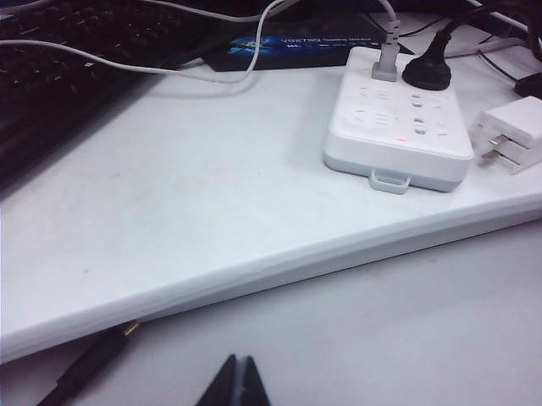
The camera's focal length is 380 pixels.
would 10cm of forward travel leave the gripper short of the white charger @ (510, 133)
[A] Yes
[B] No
[A] Yes
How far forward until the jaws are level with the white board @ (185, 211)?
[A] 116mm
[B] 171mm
[A] 116mm
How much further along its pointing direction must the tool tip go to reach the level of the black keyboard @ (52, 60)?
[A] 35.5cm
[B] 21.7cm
[B] 21.7cm
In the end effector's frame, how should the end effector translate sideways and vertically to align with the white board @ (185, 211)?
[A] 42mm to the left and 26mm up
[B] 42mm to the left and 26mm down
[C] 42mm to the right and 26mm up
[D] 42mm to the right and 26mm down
[B] 42mm to the left and 26mm down
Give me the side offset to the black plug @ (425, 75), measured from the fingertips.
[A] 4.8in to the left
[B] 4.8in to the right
[B] 4.8in to the right
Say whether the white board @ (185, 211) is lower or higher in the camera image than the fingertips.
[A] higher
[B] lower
[A] higher
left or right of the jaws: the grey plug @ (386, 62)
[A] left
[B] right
[B] right
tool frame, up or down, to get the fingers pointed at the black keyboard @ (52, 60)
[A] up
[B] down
[A] up
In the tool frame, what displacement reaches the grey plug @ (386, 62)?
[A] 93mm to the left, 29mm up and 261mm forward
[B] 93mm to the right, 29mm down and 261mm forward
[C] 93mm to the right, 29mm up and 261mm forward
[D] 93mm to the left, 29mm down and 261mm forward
[C] 93mm to the right, 29mm up and 261mm forward
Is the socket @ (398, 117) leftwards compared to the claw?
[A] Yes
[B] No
[B] No
